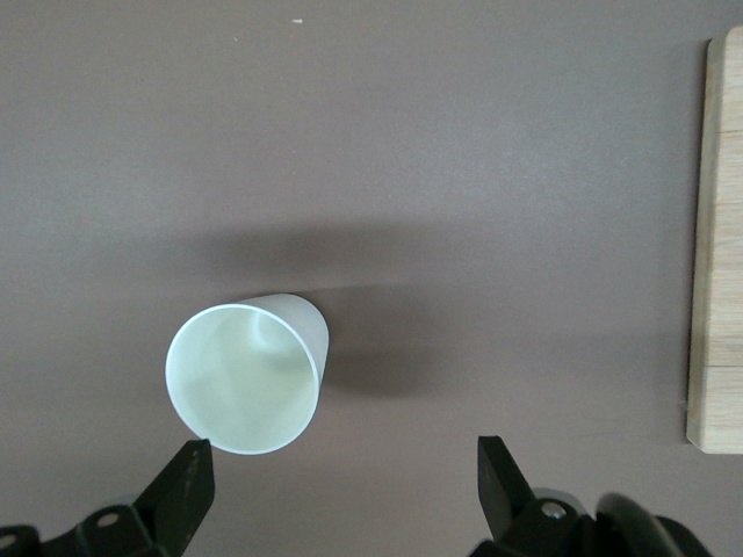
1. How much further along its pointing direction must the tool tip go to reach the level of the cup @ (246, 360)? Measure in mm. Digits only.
111
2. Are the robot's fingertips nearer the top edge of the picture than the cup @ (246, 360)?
no
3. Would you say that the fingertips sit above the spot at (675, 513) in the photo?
yes
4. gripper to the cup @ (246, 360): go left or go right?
left
